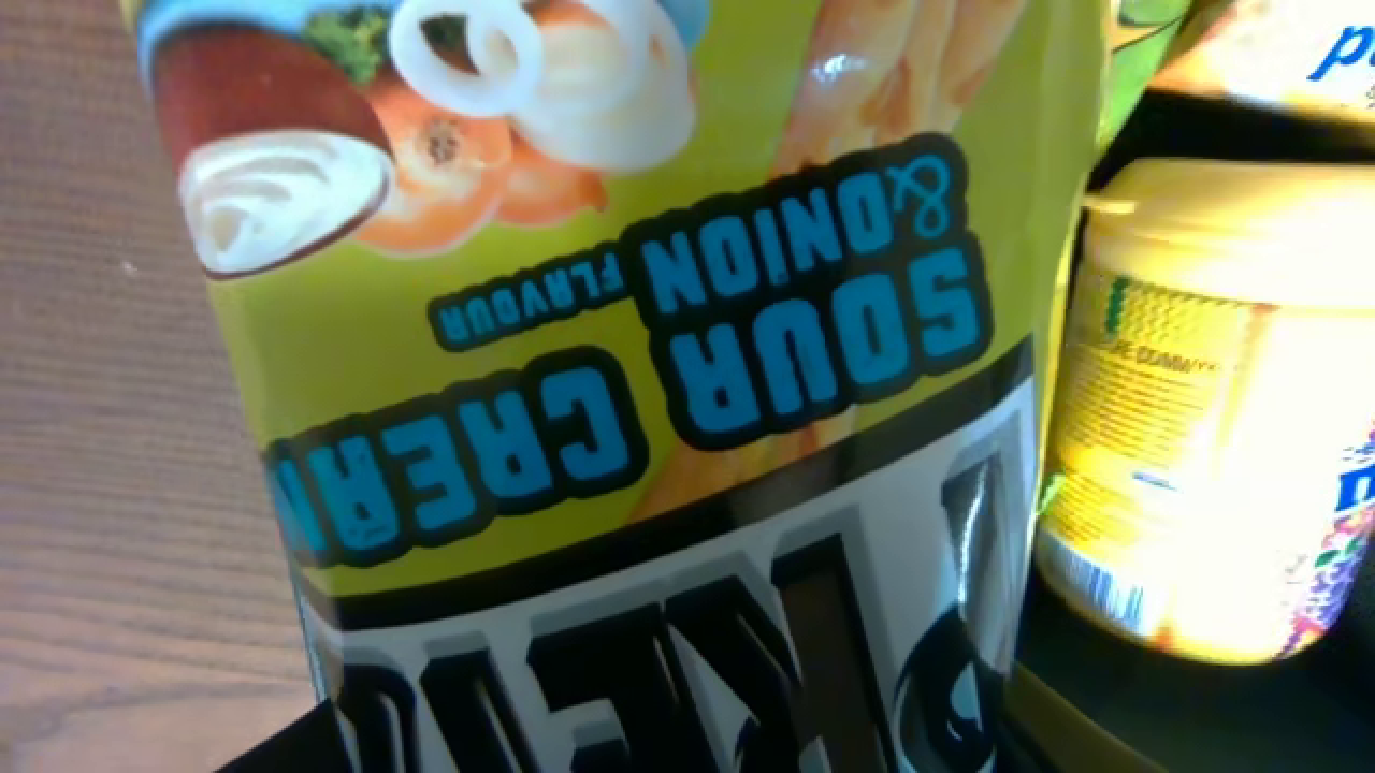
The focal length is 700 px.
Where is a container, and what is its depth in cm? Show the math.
Position in the image: (1206, 524)
Endpoints: (1200, 657), (1220, 163)
Size in pixels = √((1220 - 1200)² + (657 - 163)²) = 494 px
True size ≈ 9.0 cm
Distance = focal length × true size / size in pixels = 700 × 9.0 / 494 = 12.8 cm
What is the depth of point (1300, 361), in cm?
11.0
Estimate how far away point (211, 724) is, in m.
0.204
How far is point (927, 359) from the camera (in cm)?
6.3
